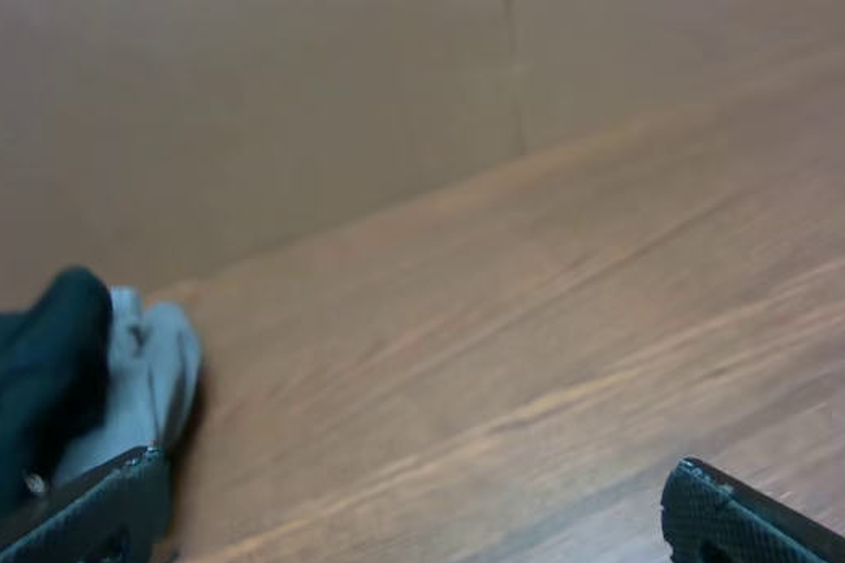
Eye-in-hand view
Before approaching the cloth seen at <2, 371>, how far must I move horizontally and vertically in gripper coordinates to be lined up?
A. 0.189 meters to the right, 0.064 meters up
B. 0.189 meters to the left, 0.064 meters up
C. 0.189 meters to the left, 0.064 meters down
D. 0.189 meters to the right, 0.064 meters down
C. 0.189 meters to the left, 0.064 meters down

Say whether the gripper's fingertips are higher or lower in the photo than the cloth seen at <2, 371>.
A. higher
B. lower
B. lower

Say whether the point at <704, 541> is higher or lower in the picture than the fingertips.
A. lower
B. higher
A. lower

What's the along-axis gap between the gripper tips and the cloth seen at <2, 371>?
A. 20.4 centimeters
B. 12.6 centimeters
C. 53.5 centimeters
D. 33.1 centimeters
B. 12.6 centimeters

